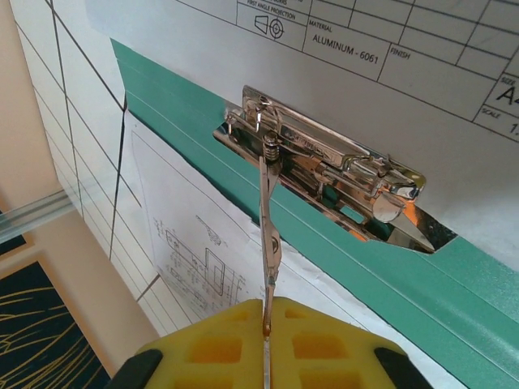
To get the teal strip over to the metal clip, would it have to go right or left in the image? Left
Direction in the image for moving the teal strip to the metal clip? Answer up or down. Up
